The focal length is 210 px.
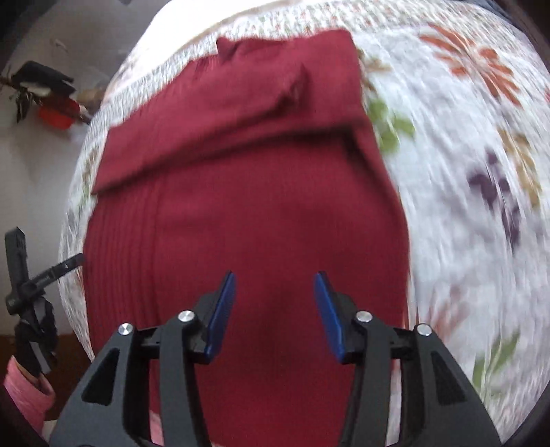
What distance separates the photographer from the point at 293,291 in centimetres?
16.1

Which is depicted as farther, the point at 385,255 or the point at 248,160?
the point at 248,160

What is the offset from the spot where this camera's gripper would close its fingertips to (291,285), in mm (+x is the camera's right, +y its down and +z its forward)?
(11, 10, 33)

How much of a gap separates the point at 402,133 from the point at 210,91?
23.4cm

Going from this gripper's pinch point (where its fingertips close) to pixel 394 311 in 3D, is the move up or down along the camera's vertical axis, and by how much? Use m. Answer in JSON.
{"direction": "down", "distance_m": 0.025}

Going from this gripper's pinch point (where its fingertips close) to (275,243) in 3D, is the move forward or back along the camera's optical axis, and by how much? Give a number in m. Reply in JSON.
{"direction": "forward", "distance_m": 0.042}

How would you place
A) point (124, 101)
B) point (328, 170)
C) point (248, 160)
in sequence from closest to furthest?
point (328, 170) < point (248, 160) < point (124, 101)

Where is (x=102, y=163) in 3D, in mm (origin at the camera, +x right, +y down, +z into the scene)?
(-356, -129, 311)

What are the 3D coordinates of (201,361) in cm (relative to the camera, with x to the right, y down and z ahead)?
(-2.7, 4.9, 6.2)

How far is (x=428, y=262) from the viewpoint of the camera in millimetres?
131

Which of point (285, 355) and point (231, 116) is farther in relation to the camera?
point (231, 116)

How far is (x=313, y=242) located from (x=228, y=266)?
78mm

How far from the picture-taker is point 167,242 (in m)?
0.212

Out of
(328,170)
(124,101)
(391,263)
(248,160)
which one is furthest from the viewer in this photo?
(124,101)

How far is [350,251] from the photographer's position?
14.9 centimetres

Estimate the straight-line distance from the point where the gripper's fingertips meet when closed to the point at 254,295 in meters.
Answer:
0.051

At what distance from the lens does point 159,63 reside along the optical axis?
1.281 feet

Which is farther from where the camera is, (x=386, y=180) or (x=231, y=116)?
(x=231, y=116)

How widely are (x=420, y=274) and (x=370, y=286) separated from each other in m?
0.044

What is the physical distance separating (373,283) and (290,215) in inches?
3.29

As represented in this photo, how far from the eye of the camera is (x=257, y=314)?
169 mm

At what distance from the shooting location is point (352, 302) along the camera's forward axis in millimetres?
88

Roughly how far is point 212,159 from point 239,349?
0.192m

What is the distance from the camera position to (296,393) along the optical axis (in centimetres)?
14.7

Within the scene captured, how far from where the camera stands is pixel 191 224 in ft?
0.672

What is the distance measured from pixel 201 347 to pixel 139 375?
29mm

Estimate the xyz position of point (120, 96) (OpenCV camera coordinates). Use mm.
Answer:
(-478, -401, 427)
